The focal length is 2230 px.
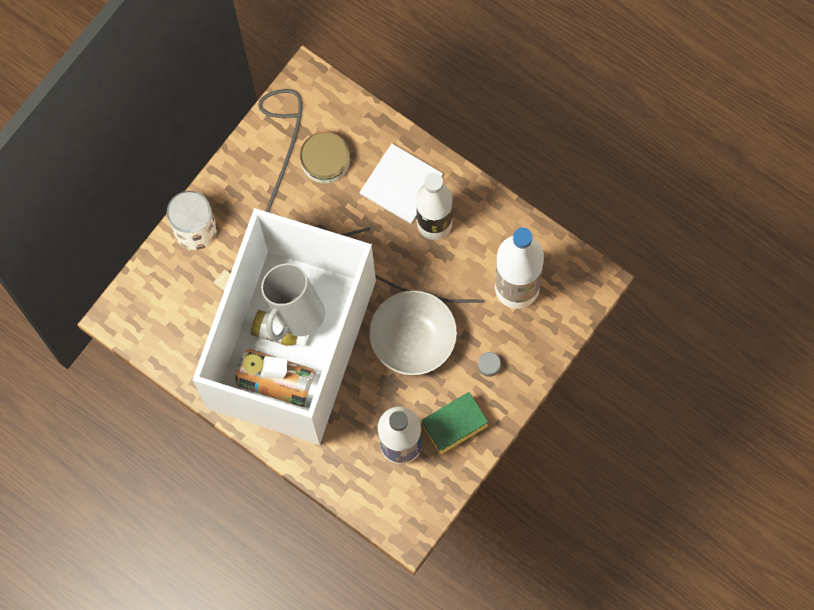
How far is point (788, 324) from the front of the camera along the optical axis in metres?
4.518

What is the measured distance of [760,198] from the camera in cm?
458.8

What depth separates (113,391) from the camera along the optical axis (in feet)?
14.796

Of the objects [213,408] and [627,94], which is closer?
[213,408]

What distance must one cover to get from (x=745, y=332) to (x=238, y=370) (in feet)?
4.159

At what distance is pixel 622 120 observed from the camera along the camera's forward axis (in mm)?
4638

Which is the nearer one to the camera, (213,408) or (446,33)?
(213,408)

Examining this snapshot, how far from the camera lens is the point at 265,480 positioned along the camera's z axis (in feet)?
14.621

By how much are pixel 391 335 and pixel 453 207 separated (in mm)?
251

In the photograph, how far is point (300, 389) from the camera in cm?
368.2

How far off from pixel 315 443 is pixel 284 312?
0.787 ft

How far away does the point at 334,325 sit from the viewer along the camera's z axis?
377.7cm

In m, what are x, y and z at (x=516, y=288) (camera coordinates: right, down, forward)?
(0.180, -0.027, 3.658)

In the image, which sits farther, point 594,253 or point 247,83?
point 247,83

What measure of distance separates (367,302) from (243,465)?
0.807 metres

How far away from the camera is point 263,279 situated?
3649mm

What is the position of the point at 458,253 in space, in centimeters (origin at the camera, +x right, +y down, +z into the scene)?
(8.8, -8.8, 380.8)
